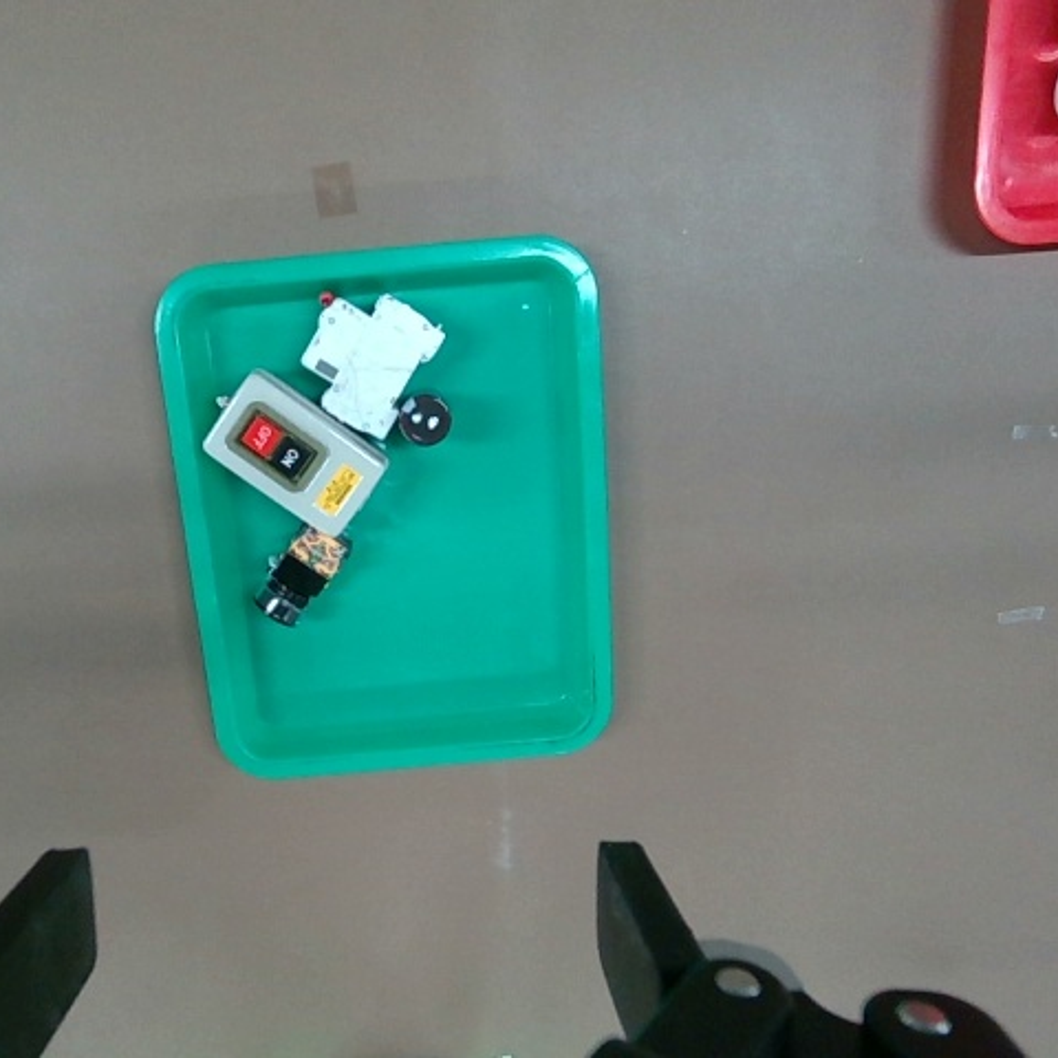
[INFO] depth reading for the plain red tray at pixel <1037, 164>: 0.512 m
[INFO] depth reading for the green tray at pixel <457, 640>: 0.582 m
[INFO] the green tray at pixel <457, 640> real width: 0.262 m
